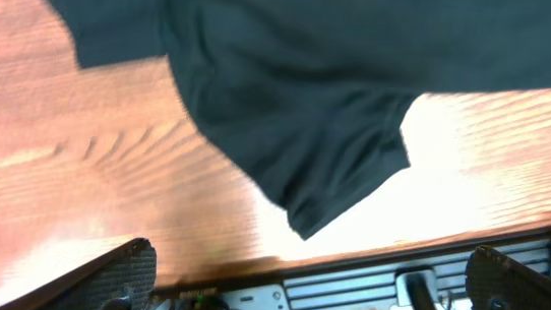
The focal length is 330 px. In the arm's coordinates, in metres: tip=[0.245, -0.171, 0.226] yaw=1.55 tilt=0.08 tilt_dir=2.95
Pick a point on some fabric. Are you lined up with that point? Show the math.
Fabric: at (308, 42)
Spot straight below the gripper: (309, 90)
Offset right in the image ~ -0.001 m
Offset up in the image ~ 0.041 m
Image right, in the arm's axes = (cos(yaw), sin(yaw)) = (cos(1.55), sin(1.55)) = (0.021, 1.000)
Image up, in the arm's axes = (-sin(yaw), cos(yaw)) = (-1.000, 0.021)
Move = offset right * image right + offset up * image up = -0.001 * (0.021, 1.000) + 0.041 * (-1.000, 0.021) = (-0.041, 0.000) m
Goal = tip + move = (0.245, -0.171) + (-0.041, 0.000) = (0.204, -0.171) m
Length of the move = sqrt((-0.041)**2 + 0.000**2) = 0.041 m
Lined up (within 0.02 m)? 0.041 >= 0.02, so no
